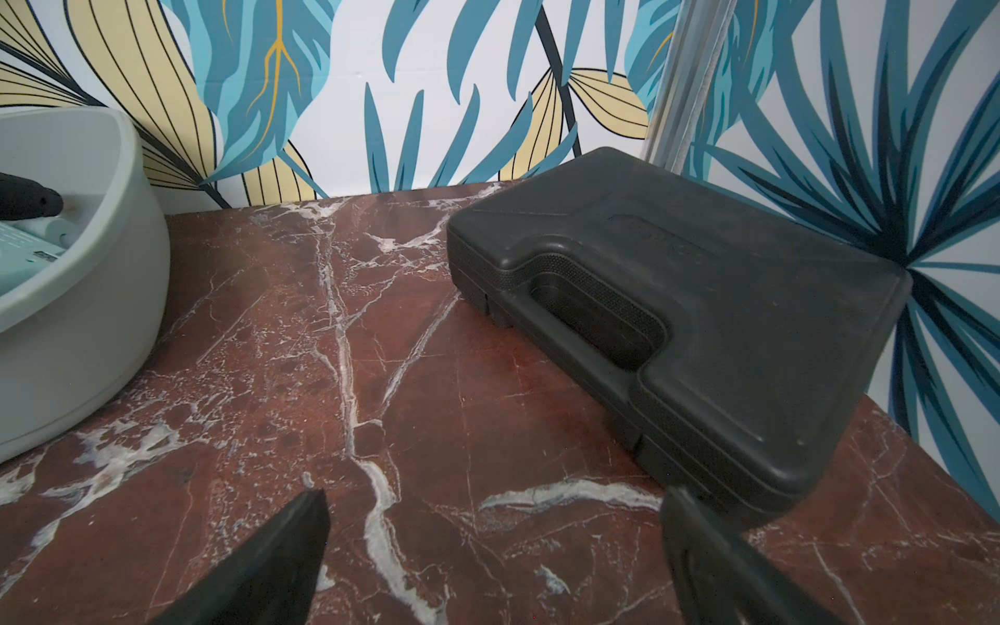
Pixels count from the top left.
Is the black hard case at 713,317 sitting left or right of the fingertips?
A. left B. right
B
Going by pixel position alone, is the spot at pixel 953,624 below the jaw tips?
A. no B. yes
B
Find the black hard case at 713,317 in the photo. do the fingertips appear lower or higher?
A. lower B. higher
A
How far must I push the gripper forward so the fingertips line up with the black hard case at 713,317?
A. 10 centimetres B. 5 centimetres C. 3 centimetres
A
